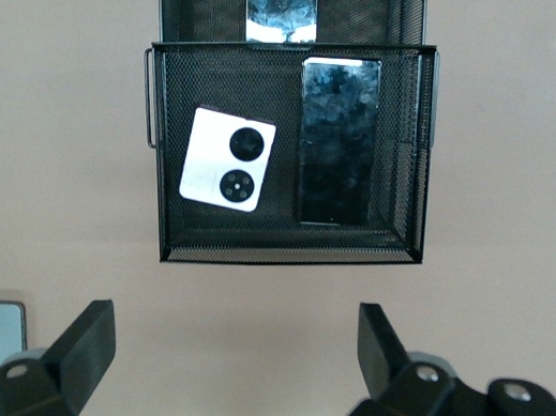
Asked which side of the long black phone @ (337, 141) the lilac phone @ (228, 159) is on, which answer would be a lie, right or left? Answer: Right.
If each object's y is its pixel distance from the top edge of the image, which is nearer zero, the small dark phone @ (282, 4) or the lilac phone @ (228, 159)? Answer: The small dark phone.
If this photo were flipped vertically, which side of the long black phone @ (337, 141) would the lilac phone @ (228, 159) appear on, left or right? Answer: Left.
